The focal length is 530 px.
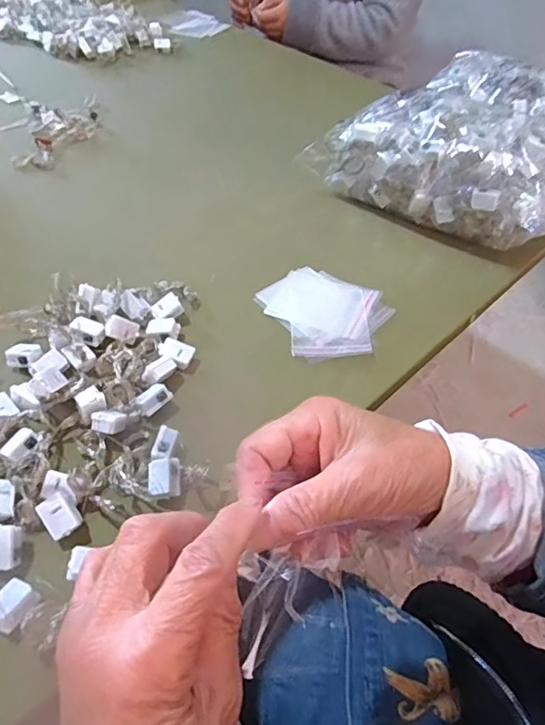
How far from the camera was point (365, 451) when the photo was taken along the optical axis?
225 mm

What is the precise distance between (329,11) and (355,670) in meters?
1.05

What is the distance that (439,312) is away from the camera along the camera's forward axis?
49.6 centimetres

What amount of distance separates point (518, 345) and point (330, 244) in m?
0.74

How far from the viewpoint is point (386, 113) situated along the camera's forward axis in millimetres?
563

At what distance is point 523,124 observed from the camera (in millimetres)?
510

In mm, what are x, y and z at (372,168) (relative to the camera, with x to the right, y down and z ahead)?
(105, -202, 559)

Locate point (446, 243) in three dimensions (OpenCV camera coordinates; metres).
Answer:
(0.188, -0.127, 0.570)

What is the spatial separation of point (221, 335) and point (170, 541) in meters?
0.28

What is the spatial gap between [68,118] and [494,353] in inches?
35.01

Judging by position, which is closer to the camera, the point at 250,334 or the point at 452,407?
the point at 250,334

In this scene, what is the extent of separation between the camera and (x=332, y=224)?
1.887ft

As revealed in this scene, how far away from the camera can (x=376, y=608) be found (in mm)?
419

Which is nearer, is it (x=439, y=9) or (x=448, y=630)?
(x=448, y=630)

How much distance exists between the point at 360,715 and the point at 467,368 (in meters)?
0.85

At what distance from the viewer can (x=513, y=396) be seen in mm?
1054

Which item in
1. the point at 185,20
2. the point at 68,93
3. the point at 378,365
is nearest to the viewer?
the point at 378,365

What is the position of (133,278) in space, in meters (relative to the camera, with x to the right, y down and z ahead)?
(-0.134, -0.081, 0.517)

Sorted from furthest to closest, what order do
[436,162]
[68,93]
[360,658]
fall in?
[68,93] → [436,162] → [360,658]

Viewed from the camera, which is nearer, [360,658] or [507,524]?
[507,524]

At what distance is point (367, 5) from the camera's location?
972 mm

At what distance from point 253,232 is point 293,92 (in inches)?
13.32

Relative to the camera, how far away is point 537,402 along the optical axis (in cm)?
103.4
